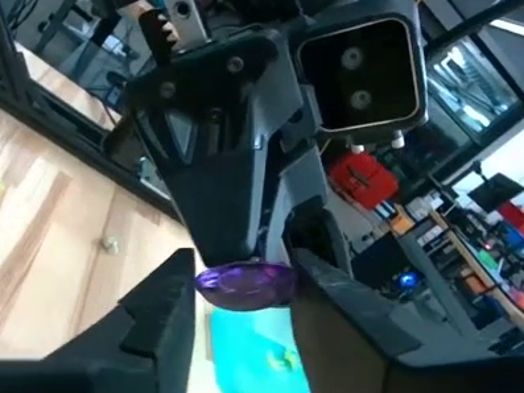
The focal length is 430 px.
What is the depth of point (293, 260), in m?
0.10
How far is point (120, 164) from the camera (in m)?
0.56
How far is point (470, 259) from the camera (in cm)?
337.0
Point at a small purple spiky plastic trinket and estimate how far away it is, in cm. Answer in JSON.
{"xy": [248, 286], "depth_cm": 9.7}
